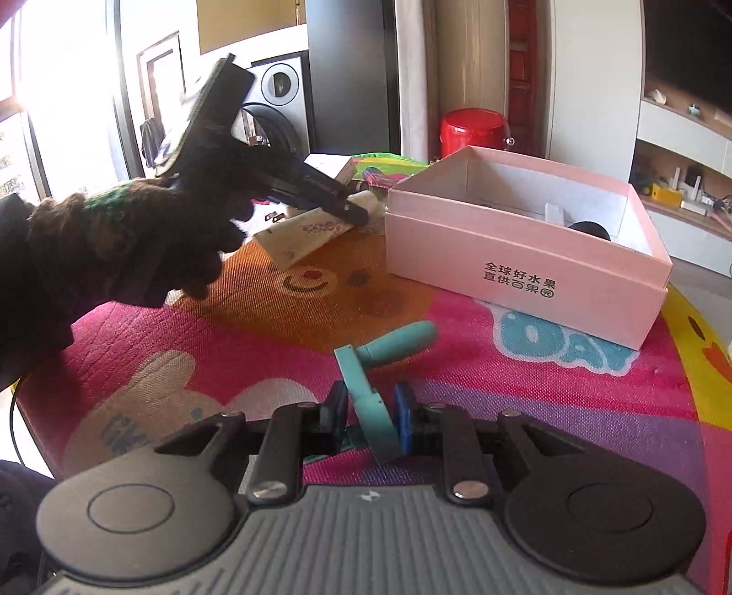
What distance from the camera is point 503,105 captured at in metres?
1.216

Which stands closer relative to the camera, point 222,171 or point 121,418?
point 121,418

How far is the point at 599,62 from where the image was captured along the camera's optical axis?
954 millimetres

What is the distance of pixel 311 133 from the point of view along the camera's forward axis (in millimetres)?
1272

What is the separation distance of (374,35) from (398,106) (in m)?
0.296

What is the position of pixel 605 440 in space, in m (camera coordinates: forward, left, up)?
(0.140, -0.124, -0.070)

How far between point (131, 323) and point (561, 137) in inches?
67.54

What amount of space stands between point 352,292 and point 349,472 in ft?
0.463

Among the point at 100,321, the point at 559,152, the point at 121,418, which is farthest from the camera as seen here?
the point at 559,152

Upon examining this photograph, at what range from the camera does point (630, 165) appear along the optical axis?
1.170 meters

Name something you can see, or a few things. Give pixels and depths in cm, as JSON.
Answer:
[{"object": "teal handle", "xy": [366, 394], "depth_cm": 12.4}, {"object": "box", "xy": [522, 256], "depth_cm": 20.1}]

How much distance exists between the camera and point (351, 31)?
946mm

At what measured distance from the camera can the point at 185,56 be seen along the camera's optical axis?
4.000 feet

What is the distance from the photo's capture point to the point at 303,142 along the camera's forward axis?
1.289 m

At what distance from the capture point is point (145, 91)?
1414mm

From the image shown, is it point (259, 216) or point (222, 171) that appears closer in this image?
point (222, 171)

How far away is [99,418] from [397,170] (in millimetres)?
487

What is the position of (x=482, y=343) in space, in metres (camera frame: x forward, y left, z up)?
(0.206, -0.070, -0.022)
